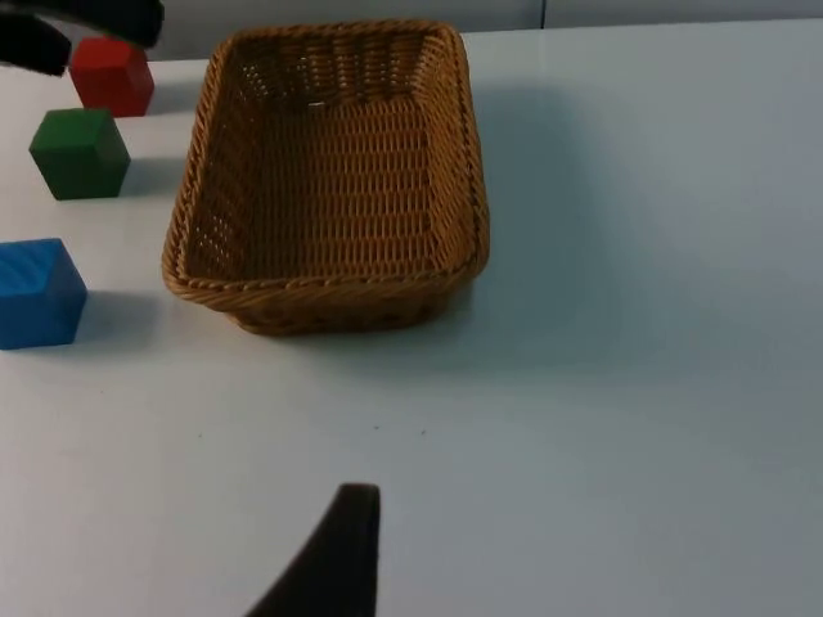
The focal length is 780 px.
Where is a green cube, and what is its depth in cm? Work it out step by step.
Position in the image: (79, 151)
Endpoints: (33, 156), (126, 151)
Size in pixels = √((126 − 33)² + (156 − 151)²) = 93 px
True size ≈ 7.0 cm
Depth = focal length × true size / size in pixels = 780 × 7.0 / 93 = 58.7 cm
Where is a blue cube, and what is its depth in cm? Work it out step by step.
Position in the image: (41, 283)
Endpoints: (43, 239), (43, 345)
Size in pixels = 345 − 239 = 106 px
True size ≈ 6.8 cm
Depth = focal length × true size / size in pixels = 780 × 6.8 / 106 = 50.0 cm
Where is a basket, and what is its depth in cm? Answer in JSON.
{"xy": [332, 211], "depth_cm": 58.2}
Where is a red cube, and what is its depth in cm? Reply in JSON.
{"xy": [109, 71], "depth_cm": 65.7}
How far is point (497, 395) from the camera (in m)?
0.47
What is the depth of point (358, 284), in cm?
44.9
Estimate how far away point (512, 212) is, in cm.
58.0
